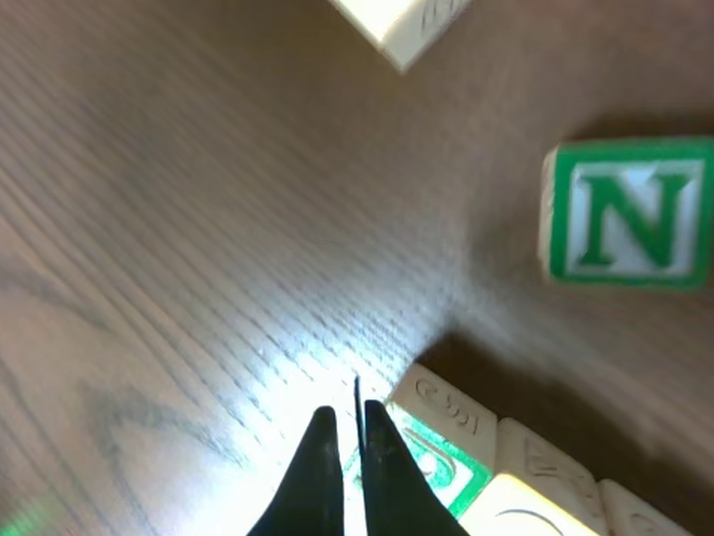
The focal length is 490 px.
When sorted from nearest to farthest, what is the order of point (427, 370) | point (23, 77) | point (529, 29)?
point (529, 29)
point (427, 370)
point (23, 77)

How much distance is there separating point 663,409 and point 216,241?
14.0cm

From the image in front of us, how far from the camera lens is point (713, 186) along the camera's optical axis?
9.4cm

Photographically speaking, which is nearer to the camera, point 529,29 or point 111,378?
point 529,29

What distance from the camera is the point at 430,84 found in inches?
5.28

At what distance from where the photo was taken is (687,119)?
0.388 ft

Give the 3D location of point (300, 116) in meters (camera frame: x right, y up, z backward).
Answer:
(-0.017, 0.046, -0.146)

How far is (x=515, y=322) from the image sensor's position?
138 millimetres

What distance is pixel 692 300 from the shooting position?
124 mm

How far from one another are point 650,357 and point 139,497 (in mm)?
189

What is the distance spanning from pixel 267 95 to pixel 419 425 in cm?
10.6

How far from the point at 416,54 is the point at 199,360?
12.3 cm

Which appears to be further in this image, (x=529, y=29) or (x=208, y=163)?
(x=208, y=163)

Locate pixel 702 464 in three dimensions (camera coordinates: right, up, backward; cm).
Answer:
(9.0, -5.1, -13.0)

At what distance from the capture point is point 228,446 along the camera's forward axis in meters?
0.17

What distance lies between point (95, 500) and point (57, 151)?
0.14 metres

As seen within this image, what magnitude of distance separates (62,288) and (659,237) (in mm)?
197

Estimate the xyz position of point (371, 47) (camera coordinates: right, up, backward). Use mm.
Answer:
(4, 62, -137)

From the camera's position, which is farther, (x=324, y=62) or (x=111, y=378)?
(x=111, y=378)

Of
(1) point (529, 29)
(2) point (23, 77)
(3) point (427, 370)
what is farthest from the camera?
(2) point (23, 77)

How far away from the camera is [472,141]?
5.24 inches

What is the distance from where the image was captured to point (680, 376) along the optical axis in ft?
0.42

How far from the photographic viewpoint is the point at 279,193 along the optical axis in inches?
6.00
